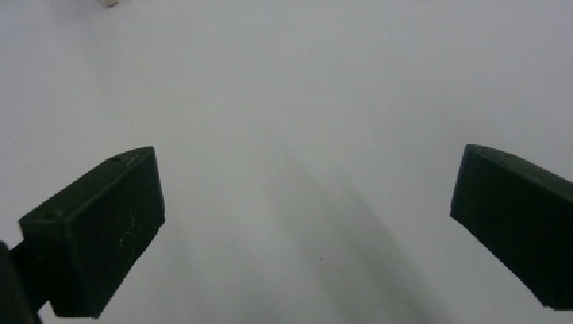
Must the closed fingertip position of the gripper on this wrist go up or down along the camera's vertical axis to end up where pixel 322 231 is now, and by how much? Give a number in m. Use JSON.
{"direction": "down", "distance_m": 0.028}

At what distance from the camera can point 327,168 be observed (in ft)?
0.521

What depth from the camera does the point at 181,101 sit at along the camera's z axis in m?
0.189

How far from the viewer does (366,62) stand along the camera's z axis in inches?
7.40

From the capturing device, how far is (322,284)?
0.441 feet

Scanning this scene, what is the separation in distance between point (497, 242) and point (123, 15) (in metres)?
0.281

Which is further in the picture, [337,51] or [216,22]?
[216,22]

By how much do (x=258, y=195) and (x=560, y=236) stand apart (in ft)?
0.391

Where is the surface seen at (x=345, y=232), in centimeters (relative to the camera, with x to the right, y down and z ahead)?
(2.9, 3.5, 14.3)

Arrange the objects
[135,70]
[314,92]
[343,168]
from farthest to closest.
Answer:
[135,70] > [314,92] > [343,168]

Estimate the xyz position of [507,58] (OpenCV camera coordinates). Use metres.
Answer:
(0.136, -0.063, 0.179)

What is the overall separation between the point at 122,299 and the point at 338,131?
0.140m

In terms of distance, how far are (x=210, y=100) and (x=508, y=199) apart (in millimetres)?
163

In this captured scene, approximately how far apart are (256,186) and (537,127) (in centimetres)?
15.4

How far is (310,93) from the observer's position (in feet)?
0.597

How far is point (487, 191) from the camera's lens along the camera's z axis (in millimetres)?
77

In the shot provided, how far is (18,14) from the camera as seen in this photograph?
25.1 cm

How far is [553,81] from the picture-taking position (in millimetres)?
168

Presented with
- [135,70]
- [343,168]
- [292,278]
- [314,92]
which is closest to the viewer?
[292,278]

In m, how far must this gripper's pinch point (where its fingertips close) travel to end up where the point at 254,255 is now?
0.055

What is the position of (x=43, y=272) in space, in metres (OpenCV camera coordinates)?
(-0.046, 0.021, 0.055)

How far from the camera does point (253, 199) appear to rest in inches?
6.13

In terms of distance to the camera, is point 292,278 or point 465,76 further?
point 465,76

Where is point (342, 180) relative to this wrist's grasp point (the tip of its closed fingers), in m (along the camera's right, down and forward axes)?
(0.021, 0.003, 0.043)

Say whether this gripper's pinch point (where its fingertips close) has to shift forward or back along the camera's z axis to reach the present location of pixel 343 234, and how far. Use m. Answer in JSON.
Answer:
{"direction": "forward", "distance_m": 0.031}

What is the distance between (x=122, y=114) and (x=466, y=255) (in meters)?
0.211
